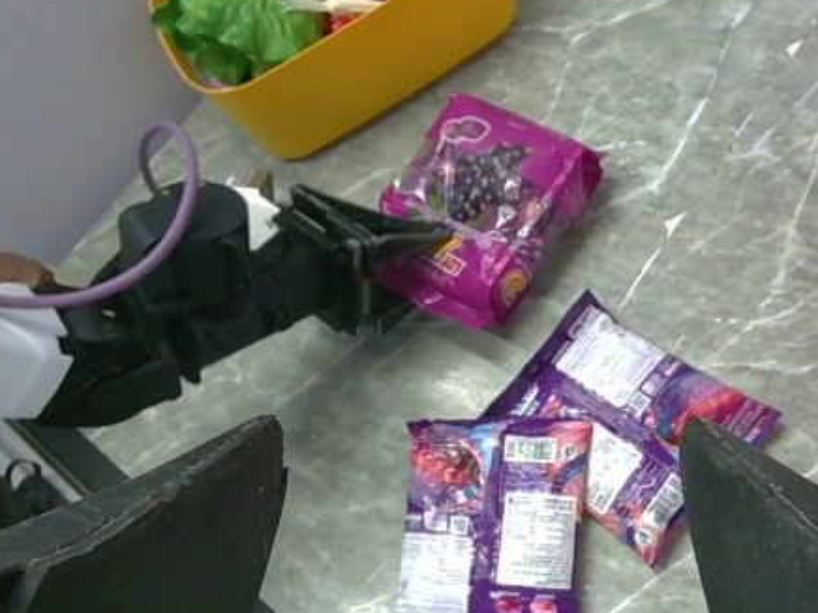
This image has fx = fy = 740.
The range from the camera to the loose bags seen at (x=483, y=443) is 52 centimeters.
